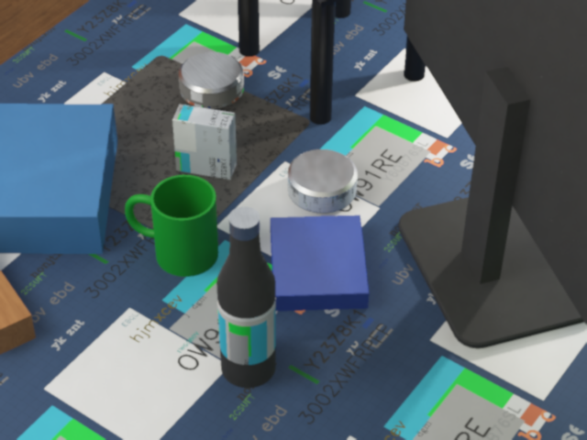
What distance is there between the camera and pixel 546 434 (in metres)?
1.428

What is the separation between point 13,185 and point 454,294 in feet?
1.729

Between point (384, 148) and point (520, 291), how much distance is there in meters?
0.289

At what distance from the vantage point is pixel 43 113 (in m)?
1.684

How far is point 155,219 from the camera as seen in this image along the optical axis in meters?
1.537

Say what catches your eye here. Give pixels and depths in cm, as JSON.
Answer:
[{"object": "box", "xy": [318, 263], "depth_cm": 156.0}, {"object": "monitor", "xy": [508, 167], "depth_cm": 143.7}]

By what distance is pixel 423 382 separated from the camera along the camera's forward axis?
4.839ft

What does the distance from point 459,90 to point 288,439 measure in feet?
1.472

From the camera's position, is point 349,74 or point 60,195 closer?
point 60,195

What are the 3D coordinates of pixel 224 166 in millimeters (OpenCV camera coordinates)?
(-85, -66, 1680)

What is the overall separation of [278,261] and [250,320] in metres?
0.183

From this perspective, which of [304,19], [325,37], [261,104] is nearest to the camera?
[325,37]

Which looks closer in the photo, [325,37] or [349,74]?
[325,37]

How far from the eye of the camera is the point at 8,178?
5.257ft

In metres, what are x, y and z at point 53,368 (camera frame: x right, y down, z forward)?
(-0.261, 0.161, 1.486)

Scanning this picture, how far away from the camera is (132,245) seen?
161.6 cm

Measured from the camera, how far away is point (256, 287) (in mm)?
1365

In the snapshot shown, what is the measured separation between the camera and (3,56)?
325.4 centimetres
